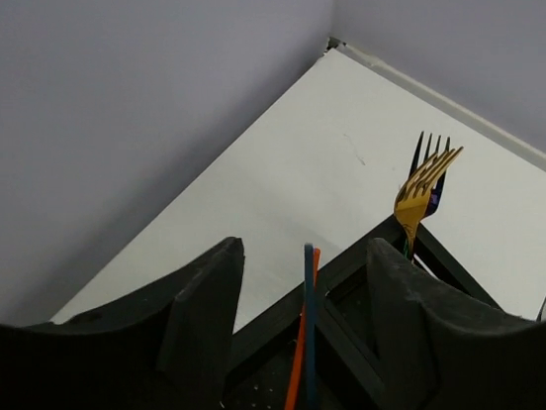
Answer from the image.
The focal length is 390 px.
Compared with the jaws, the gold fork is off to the right.
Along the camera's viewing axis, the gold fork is 23.8 centimetres out.
